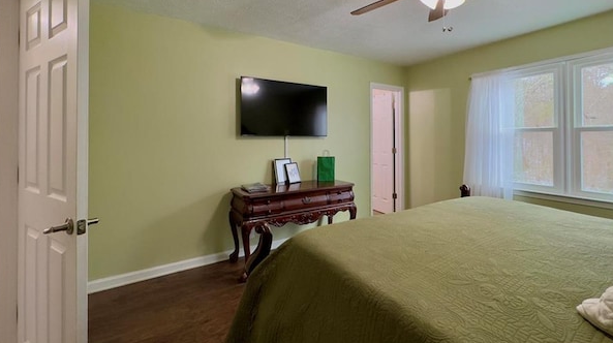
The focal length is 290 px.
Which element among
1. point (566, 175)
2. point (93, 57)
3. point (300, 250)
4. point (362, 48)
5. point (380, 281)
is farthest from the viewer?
point (362, 48)

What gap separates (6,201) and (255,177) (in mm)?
2008

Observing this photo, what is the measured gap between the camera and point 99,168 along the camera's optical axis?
98.3 inches

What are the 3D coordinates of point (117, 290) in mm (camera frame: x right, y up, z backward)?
(-1618, -1023, -2501)

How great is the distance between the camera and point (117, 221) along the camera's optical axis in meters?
2.59

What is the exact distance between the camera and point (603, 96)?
2.68 metres

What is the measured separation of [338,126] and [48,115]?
3.01 metres

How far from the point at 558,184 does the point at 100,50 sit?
4.48m

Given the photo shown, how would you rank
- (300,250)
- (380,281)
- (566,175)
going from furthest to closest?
(566,175)
(300,250)
(380,281)

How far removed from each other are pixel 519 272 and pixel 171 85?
2933mm

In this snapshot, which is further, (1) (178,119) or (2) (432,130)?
(2) (432,130)

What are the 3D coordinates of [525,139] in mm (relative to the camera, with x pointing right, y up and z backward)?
(2438, 349, -3224)

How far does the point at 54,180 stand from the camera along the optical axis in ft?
4.18

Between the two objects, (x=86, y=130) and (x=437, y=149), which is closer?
(x=86, y=130)

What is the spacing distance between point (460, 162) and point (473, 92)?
0.90 m

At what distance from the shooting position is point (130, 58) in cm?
259

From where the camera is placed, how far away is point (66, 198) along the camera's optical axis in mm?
1189

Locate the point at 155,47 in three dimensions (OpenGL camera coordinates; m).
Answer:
(-1.38, 1.14, -2.70)

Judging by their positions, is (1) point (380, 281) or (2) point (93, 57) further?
(2) point (93, 57)

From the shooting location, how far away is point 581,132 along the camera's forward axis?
111 inches

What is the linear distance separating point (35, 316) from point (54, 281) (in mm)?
345

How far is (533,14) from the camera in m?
2.64

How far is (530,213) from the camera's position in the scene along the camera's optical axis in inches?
77.3
